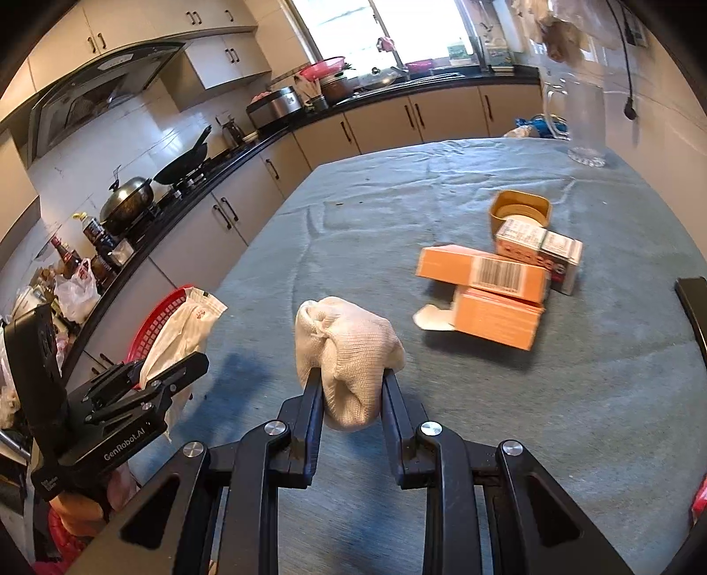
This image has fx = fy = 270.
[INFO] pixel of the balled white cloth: (349,350)
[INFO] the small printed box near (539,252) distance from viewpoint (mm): 175
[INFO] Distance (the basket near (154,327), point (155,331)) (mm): 7
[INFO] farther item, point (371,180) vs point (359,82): point (359,82)
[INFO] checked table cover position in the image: not in frame
